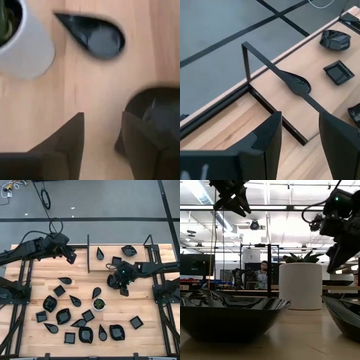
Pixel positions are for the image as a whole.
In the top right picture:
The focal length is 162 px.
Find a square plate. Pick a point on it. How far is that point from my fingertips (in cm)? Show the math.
Where the fingertips would meet: pixel (301, 120), depth ≈ 11.0 cm
Square plate: pixel (338, 71), depth ≈ 43.7 cm
Ahead = object depth - fingertip depth = 43.7 - 11.0 = 32.7 cm
Right of the fingertips ≈ 13.0 cm
Down from the fingertips ≈ -7.3 cm
Total distance = √(ahead² + right² + down²) = √(32.7² + 13.0² + (-7.3)²) = 35.9 cm
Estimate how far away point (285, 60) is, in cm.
45.0
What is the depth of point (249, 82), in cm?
40.1
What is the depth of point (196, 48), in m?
1.550
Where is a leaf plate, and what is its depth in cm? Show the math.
Position in the image: (334, 38)
Opposite edges: (320, 37), (349, 43)
Span in pixels = √((349 - 320)² + (43 - 37)²) = 30 px
Real span ≈ 8.6 cm
Distance = focal length × real span / span in pixels = 162 × 8.6 / 30 = 46.4 cm
